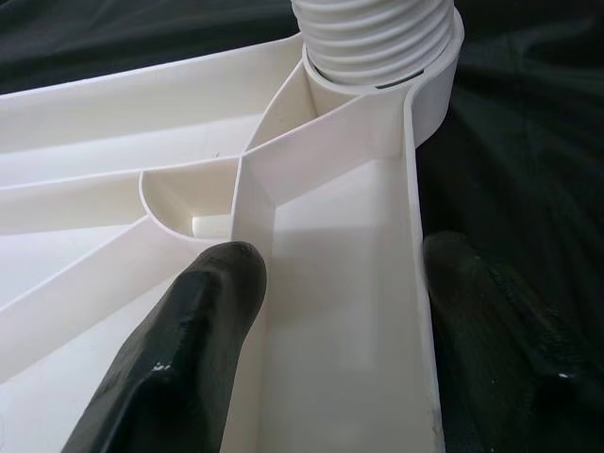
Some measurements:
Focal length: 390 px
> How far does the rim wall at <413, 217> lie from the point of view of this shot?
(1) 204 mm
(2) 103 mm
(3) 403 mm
2
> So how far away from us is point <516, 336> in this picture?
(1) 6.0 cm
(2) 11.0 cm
1
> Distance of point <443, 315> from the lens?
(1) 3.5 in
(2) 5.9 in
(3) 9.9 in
1
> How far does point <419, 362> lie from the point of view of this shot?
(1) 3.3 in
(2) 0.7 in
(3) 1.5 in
1
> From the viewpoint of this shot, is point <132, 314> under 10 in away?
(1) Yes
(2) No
1
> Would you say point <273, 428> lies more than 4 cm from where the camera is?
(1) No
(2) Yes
2
